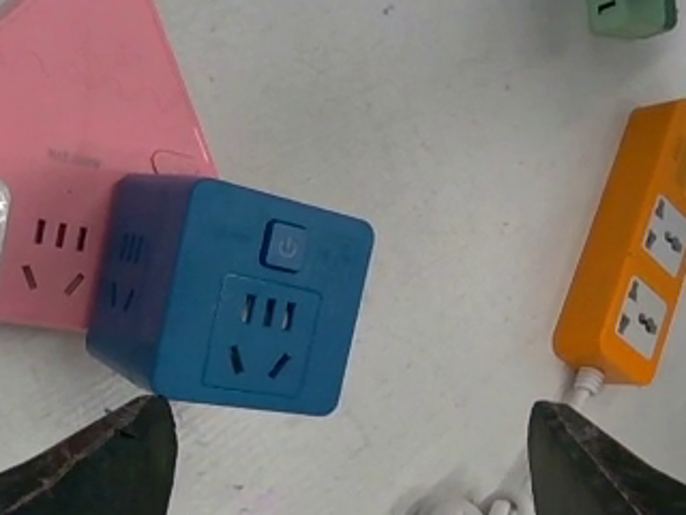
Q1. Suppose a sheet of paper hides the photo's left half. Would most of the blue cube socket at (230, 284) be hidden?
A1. yes

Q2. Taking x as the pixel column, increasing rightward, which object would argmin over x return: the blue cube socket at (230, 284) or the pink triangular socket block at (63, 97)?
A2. the pink triangular socket block

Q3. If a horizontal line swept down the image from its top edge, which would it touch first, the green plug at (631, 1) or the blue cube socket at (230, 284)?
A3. the green plug

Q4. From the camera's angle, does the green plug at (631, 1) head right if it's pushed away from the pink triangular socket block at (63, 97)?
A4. yes

